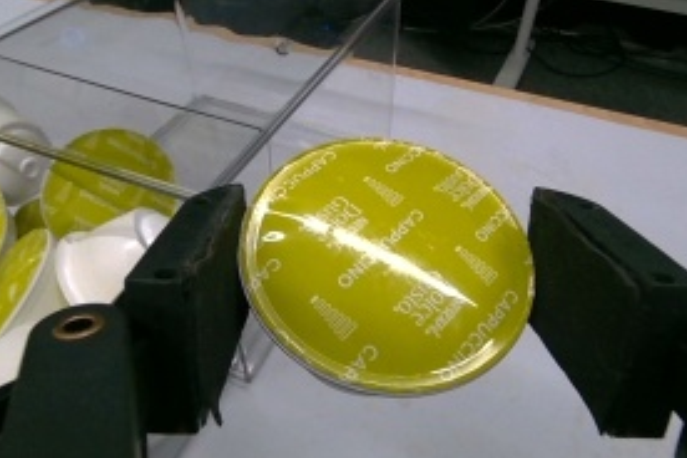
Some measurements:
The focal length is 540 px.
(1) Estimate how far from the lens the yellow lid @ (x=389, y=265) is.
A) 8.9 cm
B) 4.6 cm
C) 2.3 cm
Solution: A) 8.9 cm
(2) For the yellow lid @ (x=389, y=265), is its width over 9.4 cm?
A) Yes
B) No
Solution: B) No
